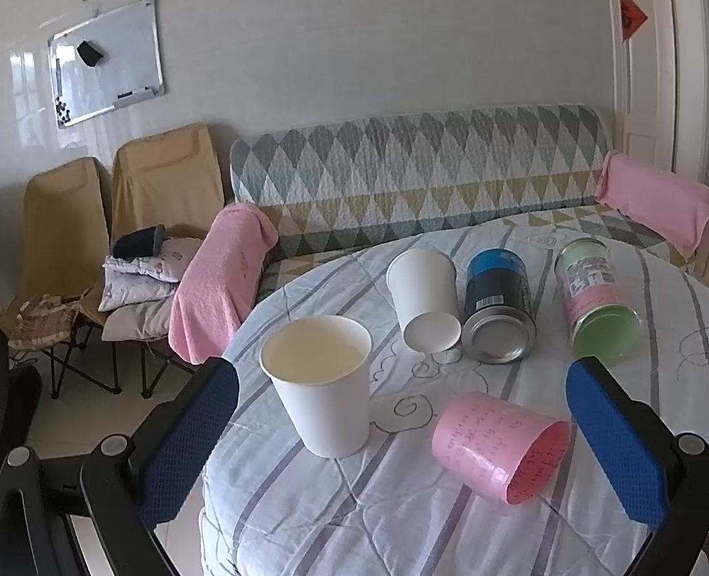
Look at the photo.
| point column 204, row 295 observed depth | 87.1 centimeters |
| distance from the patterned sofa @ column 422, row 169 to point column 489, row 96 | 48.9 centimeters |
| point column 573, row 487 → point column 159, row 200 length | 158.2 centimeters |
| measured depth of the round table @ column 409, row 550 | 19.4 centimeters |
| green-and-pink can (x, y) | column 596, row 311 |
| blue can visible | yes |
